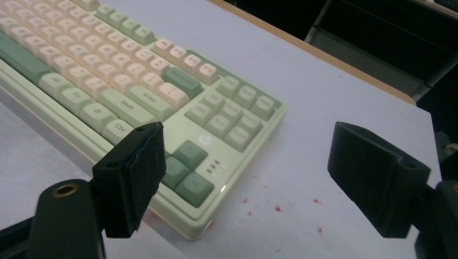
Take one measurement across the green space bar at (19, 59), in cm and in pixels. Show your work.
Real size ≈ 1.7 cm
Edge pixels: (14, 67), (26, 51)
Apparent size = √((26 − 14)² + (67 − 51)²) = 20 px
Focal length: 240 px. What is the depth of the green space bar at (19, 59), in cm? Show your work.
Depth = focal length × real size ÷ apparent size = 240 × 1.7 ÷ 20 = 20.4 cm
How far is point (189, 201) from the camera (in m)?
0.150
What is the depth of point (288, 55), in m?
0.390
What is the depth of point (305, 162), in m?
0.235
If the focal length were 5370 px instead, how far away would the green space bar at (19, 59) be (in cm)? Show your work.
Depth = focal length × real size ÷ apparent size = 5370 × 1.7 ÷ 20 = 456.4 cm
